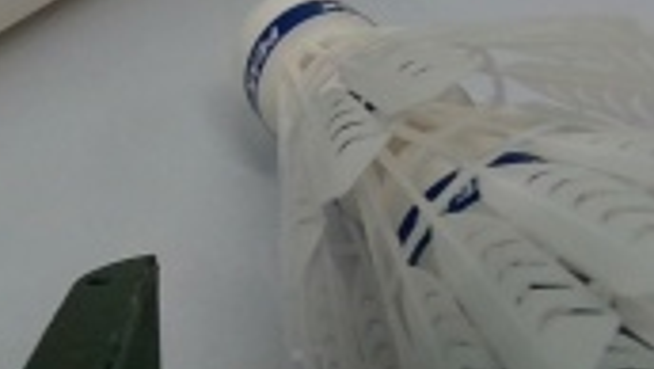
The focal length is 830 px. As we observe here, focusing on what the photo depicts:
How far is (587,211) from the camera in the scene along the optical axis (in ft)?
0.285

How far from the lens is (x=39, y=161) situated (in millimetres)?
156

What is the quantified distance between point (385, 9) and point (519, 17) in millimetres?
28

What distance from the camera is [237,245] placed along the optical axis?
0.470 ft

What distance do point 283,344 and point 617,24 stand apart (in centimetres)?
10.3

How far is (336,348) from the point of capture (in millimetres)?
107

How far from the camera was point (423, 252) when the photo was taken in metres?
0.090

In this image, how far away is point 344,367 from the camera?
0.110 m

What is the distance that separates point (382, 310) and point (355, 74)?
0.035 m

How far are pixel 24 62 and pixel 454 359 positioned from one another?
0.128m

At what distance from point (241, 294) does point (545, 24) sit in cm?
8.8

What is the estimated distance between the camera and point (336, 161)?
10.0cm

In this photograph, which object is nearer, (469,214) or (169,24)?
(469,214)

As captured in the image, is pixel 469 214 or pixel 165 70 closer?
pixel 469 214

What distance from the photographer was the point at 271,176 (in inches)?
6.04

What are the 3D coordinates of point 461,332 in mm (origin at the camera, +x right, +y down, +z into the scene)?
(13, 15, 83)

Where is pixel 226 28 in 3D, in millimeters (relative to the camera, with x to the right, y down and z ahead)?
(-22, -33, 182)

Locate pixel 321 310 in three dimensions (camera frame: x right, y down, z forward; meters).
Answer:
(-0.001, 0.016, 0.106)

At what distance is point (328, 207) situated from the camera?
108 millimetres

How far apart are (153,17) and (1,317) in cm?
8.0
